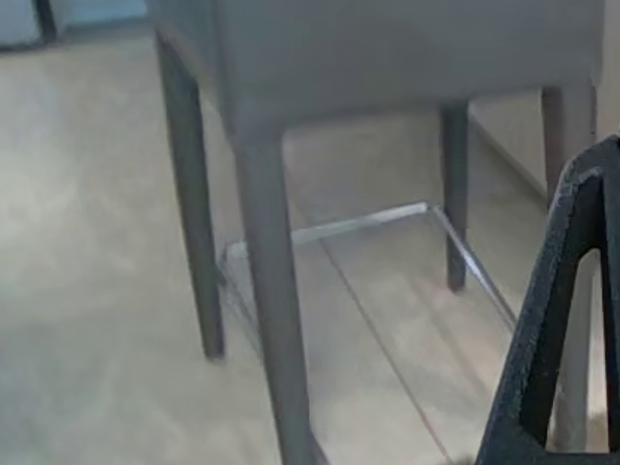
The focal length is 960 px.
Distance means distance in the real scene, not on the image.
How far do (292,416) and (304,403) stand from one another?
0.02m

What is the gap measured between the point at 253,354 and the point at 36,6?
1436 mm

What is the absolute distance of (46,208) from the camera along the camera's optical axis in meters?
1.93

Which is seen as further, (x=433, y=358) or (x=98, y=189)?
(x=98, y=189)

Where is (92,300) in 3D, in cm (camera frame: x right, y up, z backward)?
(-32.9, -10.6, -166.0)

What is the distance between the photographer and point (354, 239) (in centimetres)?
175.0

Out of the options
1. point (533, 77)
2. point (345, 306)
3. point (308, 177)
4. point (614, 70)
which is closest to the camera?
point (533, 77)

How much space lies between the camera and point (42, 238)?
6.027 ft

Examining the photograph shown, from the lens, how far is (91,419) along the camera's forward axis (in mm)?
1415

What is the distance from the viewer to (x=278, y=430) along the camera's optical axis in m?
1.07

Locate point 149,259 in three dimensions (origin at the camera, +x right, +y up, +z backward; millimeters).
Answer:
(-258, -43, -1750)

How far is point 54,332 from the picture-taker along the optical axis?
1599 mm

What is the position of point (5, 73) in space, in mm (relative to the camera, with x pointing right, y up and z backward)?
(-693, 380, -2497)

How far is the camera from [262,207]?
93.1 cm

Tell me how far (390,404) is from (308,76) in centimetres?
63.5

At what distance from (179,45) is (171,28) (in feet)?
0.11

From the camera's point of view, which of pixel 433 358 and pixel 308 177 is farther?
pixel 308 177

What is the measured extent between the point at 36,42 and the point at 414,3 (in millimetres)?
1934

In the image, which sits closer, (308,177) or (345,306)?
(345,306)

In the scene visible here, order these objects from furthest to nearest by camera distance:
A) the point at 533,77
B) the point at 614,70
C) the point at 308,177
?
the point at 308,177 > the point at 614,70 > the point at 533,77

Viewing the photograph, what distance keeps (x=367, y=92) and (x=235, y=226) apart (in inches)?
37.09

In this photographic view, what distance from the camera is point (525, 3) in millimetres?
891

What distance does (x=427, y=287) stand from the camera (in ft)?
5.26
